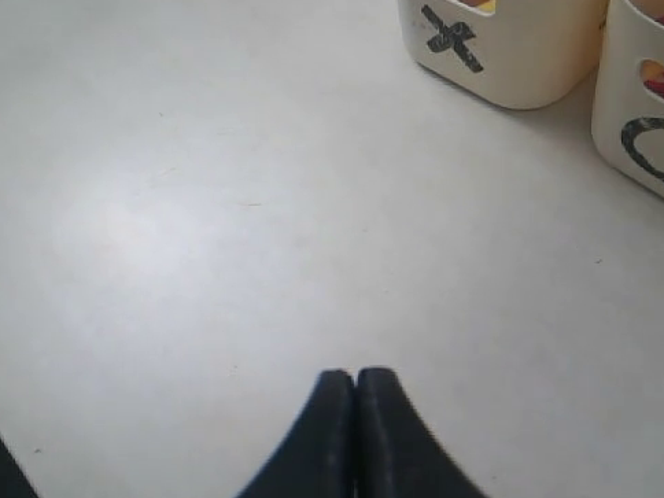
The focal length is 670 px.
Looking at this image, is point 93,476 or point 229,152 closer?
point 93,476

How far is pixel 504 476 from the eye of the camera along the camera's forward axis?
39.1 centimetres

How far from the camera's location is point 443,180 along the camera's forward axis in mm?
506

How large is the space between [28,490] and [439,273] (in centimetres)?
34.7

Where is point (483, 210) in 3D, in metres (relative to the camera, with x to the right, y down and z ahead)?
(0.110, -0.028, 0.486)

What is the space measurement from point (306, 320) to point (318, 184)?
11.5 centimetres

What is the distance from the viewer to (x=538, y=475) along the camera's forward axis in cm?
38.8

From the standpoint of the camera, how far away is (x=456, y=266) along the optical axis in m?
0.466

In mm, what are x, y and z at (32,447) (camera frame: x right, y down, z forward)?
(-192, 128, 447)

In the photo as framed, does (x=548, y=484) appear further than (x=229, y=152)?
No

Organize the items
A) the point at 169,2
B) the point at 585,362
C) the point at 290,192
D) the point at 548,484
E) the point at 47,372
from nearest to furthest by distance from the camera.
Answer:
the point at 548,484 < the point at 585,362 < the point at 47,372 < the point at 290,192 < the point at 169,2

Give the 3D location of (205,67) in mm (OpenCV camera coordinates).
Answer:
(-114, -163, 610)

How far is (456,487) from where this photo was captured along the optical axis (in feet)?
0.260

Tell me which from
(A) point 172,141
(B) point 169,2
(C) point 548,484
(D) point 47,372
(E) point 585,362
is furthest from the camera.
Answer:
(B) point 169,2

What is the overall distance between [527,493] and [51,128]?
0.480 m

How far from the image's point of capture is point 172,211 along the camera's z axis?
20.83 inches

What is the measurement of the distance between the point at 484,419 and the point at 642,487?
0.092 meters

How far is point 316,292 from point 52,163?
265 millimetres

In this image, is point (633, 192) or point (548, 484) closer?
point (548, 484)

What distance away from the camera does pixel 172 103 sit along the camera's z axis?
59.3 cm

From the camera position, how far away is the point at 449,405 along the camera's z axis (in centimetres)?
41.7

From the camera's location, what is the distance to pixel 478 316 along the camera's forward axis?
44.4cm

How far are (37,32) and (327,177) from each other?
35.8 cm
